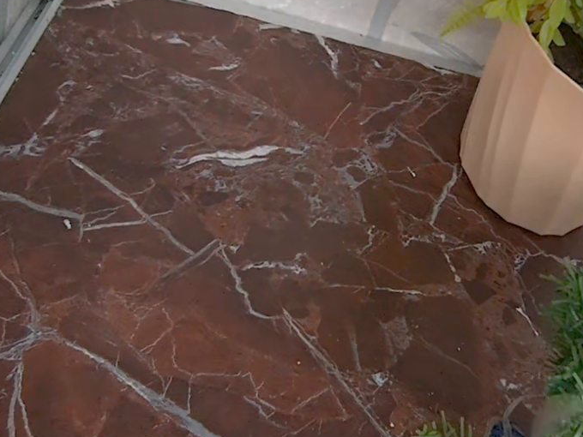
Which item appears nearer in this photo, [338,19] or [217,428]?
[217,428]

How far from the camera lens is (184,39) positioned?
61.0cm

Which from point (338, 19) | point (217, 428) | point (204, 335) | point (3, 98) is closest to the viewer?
point (217, 428)

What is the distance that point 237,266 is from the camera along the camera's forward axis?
497mm

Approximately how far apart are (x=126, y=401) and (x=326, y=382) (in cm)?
14.8

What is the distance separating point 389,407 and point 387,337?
0.172 ft

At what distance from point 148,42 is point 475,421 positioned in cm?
45.7

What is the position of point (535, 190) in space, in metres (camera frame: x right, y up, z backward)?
(0.219, 0.025, -0.508)

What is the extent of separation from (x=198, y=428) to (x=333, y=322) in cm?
12.9

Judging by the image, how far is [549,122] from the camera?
0.444 m

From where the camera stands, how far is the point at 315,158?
1.856 ft

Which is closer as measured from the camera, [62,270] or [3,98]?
[62,270]

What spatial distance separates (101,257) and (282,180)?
17.1 centimetres

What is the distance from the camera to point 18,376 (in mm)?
429

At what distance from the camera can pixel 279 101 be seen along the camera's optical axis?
1.947 ft

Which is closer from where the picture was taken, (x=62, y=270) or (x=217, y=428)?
(x=217, y=428)

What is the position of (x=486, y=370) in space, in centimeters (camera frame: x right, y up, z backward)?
(16.4, -11.7, -49.2)

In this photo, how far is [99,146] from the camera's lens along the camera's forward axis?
530 millimetres

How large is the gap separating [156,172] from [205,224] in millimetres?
66

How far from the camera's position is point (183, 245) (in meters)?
0.498

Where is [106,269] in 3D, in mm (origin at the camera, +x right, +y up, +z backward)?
(-146, -35, -477)

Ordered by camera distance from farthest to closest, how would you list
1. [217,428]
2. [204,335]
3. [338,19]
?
1. [338,19]
2. [204,335]
3. [217,428]

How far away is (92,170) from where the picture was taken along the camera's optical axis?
1.692 ft
